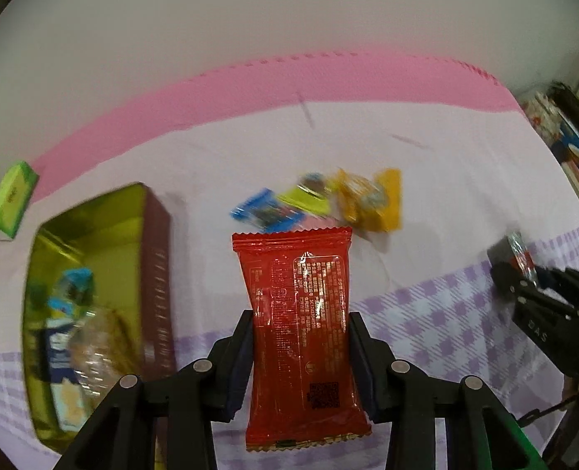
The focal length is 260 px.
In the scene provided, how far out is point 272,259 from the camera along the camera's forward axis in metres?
0.12

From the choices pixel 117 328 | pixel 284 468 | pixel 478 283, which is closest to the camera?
pixel 284 468

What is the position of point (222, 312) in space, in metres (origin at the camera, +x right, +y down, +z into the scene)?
(-0.053, 0.060, 0.188)

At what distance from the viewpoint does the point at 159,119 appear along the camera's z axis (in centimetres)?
30.4

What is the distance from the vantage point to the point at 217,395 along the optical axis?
0.07 m

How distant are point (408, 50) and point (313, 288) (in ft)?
1.63

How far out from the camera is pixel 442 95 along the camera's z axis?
12.33 inches

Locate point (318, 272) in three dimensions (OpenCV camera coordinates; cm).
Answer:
(1.3, 1.7, 11.7)

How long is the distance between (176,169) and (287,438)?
10.47 inches

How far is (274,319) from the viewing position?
10.8 cm

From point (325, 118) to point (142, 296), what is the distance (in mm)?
263

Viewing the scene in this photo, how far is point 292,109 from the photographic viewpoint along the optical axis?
0.29 metres

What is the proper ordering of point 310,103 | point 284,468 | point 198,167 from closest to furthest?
point 284,468
point 198,167
point 310,103

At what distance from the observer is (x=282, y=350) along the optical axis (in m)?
0.10

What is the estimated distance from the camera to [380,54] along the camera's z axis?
35.2 centimetres

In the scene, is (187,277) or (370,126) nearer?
(187,277)

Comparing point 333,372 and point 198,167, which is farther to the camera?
point 198,167

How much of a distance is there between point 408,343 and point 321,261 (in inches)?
4.52

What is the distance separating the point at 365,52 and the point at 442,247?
36.5 cm

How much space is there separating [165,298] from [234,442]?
124 mm

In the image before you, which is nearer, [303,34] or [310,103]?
[310,103]

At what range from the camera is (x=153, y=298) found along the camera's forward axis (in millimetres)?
160

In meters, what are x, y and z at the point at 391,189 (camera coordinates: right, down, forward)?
(0.081, -0.038, 0.190)
